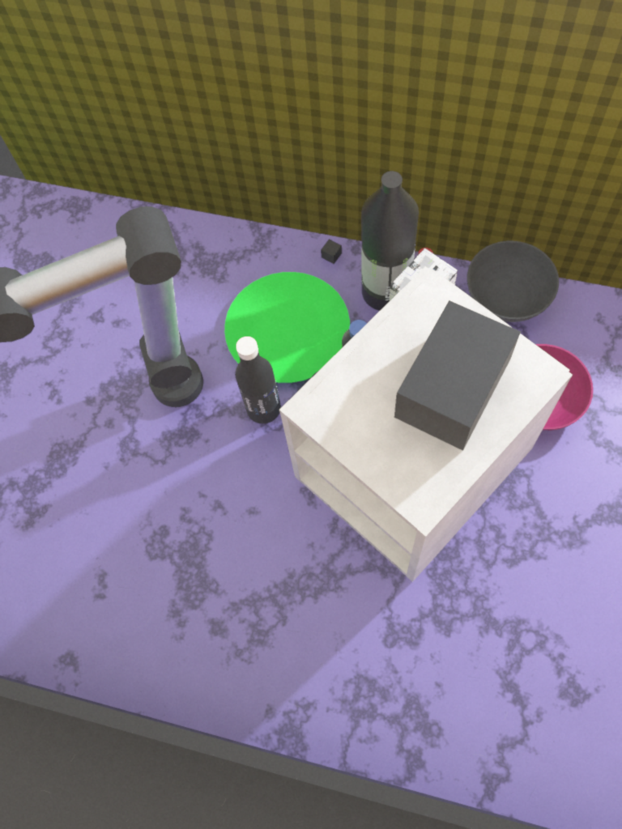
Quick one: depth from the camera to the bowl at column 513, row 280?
4.9 ft
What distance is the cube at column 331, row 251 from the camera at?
5.0 ft
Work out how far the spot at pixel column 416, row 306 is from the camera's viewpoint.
3.8 ft
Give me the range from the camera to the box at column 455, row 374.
3.4 ft
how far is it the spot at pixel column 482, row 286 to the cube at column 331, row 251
0.9 ft
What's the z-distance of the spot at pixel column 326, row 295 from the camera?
4.9 ft
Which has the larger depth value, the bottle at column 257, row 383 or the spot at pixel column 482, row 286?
the spot at pixel column 482, row 286
